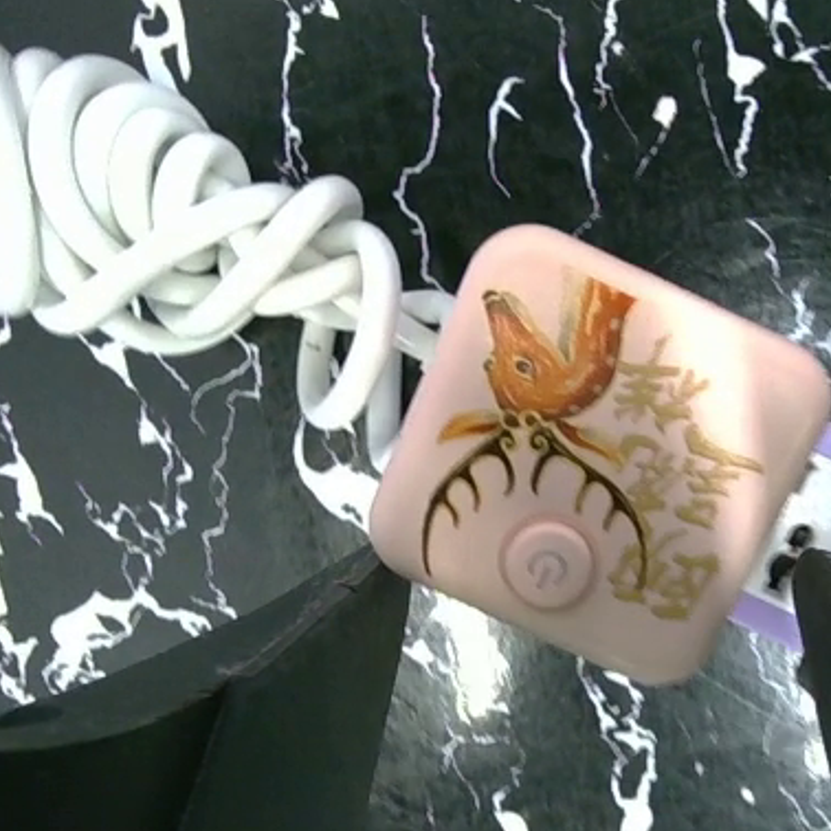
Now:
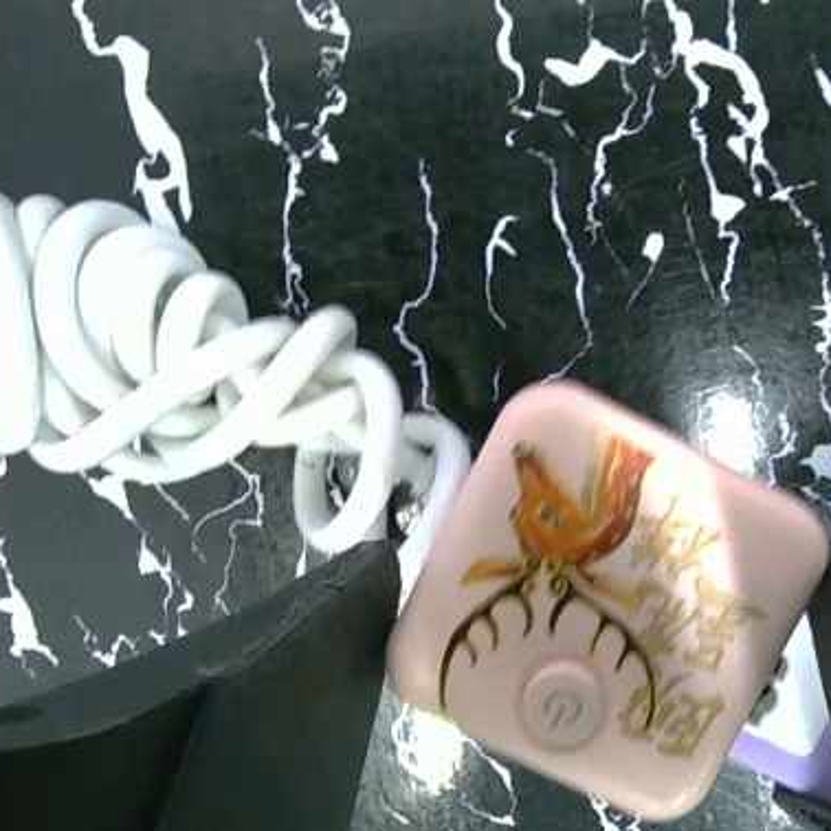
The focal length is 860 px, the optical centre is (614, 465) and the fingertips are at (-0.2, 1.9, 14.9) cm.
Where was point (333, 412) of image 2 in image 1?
[330, 280]
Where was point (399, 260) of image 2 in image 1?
[400, 123]
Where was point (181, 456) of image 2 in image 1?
[181, 324]
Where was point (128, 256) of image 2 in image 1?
[124, 113]
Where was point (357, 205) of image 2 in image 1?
[357, 64]
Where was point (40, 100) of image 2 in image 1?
out of view
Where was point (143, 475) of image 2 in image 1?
[144, 344]
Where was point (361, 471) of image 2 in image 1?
[356, 339]
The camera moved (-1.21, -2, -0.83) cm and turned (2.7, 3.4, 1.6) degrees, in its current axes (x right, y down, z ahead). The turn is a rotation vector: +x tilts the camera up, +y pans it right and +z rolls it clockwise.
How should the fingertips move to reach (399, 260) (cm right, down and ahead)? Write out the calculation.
In image 1: (400, 123)
Lens distortion: small
Without the rotation = (400, 123) rotated by (-2.7, -3.4, -1.6) degrees = (340, 171)
Parallax in y = 171 - 260 = -89 px
Pixels from centre = 171 - 465 = -294 px
Depth = (focal length * move down - pixels from centre * move ahead) / parallax = (860 * (-2) - (-294) * (-0.83)) / (-89) = (-1720 - 244.02) / (-89) = -1964.02 / (-89) = 22.1 cm
Right of the camera = (x - centre x) * depth / focal length = (399 - 614) * 22.1 / 860 = -5.5 cm
Down from the camera = (y - centre y) * depth / focal length = (260 - 465) * 22.1 / 860 = -5.3 cm
Offset = (right, down, depth) - fingertips = (-5.5, -5.3, 22.1) - (-0.2, 1.9, 14.9) = (-5.3, -7.2, 7.2) cm
Between the fingers? no
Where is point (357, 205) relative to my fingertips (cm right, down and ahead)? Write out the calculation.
In image 1: (357, 64)
Lens distortion: small
Without the rotation = (357, 64) rotated by (-2.7, -3.4, -1.6) degrees = (296, 113)
Parallax in y = 113 - 205 = -92 px
Pixels from centre = 113 - 465 = -352 px
Depth = (focal length * move down - pixels from centre * move ahead) / parallax = (860 * (-2) - (-352) * (-0.83)) / (-92) = (-1720 - 292.16) / (-92) = -2012.16 / (-92) = 21.9 cm
Right of the camera = (x - centre x) * depth / focal length = (357 - 614) * 21.9 / 860 = -6.5 cm
Down from the camera = (y - centre y) * depth / focal length = (205 - 465) * 21.9 / 860 = -6.6 cm
Offset = (right, down, depth) - fingertips = (-6.5, -6.6, 21.9) - (-0.2, 1.9, 14.9) = (-6.3, -8.5, 7.0) cm
Between the fingers? no
